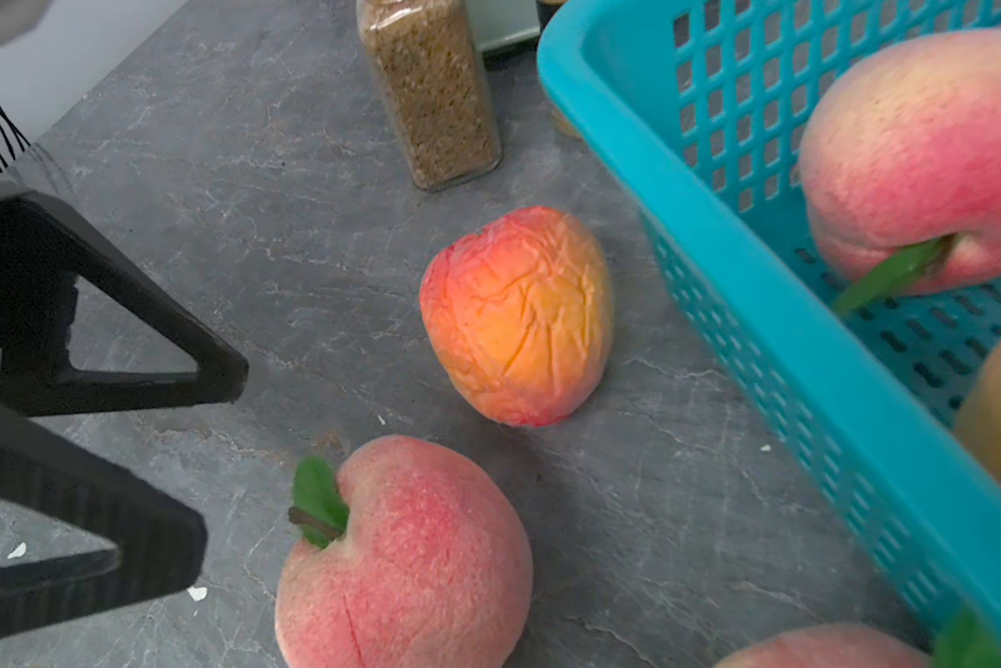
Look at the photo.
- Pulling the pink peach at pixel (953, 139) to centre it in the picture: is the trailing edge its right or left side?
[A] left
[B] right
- B
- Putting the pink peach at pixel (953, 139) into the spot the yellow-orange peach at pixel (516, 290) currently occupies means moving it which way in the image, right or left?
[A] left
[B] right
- A
